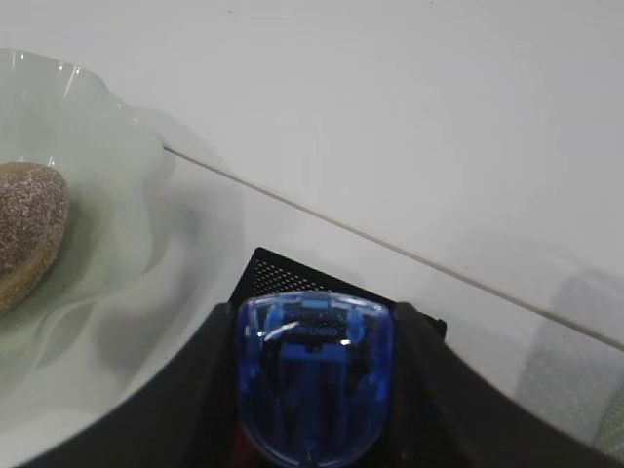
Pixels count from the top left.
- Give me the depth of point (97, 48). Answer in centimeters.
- About 37.8cm
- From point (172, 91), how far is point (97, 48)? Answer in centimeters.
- About 7.6cm
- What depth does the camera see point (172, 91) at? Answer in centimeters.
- About 36.2cm
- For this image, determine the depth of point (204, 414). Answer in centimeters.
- About 7.9cm
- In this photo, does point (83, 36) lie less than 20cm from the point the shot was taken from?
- No
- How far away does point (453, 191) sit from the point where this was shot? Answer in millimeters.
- About 337mm
